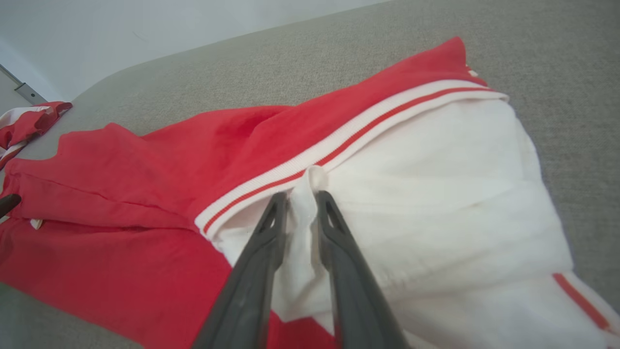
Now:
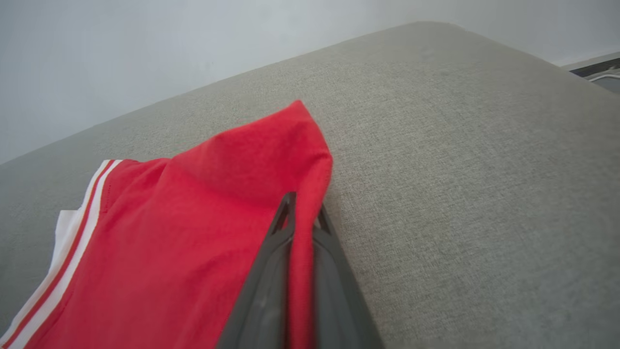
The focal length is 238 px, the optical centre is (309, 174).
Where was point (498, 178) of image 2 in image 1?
out of view
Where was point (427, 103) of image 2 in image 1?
out of view
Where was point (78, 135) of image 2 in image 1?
[214, 47]
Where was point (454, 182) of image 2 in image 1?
out of view
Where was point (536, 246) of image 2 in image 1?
out of view
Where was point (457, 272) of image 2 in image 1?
out of view
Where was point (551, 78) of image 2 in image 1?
out of view
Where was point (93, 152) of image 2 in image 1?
[234, 67]
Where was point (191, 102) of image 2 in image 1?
[349, 23]
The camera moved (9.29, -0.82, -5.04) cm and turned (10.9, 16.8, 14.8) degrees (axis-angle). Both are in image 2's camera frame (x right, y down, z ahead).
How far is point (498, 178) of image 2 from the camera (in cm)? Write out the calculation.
In image 1: out of view, so can't triangulate
Estimated depth ≈ 15.3 cm
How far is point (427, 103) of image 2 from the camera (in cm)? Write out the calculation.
In image 1: out of view, so can't triangulate
Estimated depth ≈ 21.4 cm
